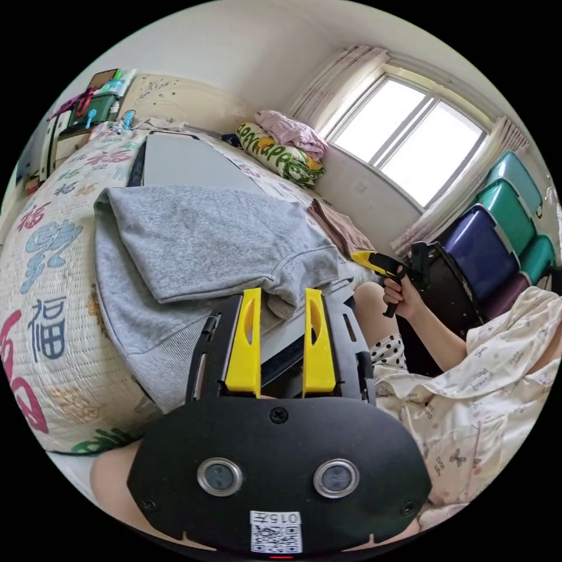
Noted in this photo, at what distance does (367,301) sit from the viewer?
55.8 cm

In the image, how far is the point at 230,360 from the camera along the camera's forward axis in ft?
0.230

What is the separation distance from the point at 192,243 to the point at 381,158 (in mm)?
2207

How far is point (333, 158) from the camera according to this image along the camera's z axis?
1500 mm

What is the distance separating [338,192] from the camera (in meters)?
1.610

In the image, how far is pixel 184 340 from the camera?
6.62 inches

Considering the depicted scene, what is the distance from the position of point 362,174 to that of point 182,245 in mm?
1884

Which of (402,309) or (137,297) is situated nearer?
(137,297)

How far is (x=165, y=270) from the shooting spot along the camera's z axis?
20.1cm

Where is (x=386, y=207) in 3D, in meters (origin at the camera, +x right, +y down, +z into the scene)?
(1.021, -0.776, 1.316)

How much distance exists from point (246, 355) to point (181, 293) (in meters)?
0.169

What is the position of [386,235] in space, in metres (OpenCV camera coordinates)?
(1.017, -0.499, 1.378)

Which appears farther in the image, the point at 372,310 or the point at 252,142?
the point at 252,142

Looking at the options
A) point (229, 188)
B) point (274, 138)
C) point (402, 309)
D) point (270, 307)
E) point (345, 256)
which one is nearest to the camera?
point (270, 307)

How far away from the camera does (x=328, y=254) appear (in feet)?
1.304

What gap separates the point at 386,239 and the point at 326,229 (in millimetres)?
965

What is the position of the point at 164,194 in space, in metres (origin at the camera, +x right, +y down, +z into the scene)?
(-0.258, -0.202, 0.272)

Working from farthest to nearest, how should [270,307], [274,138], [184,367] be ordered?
[274,138] → [270,307] → [184,367]

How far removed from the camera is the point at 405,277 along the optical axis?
0.300m

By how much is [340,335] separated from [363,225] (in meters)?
1.772

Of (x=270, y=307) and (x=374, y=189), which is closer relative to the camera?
(x=270, y=307)

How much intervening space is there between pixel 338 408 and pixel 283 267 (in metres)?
0.264

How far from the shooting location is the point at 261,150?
4.353 feet
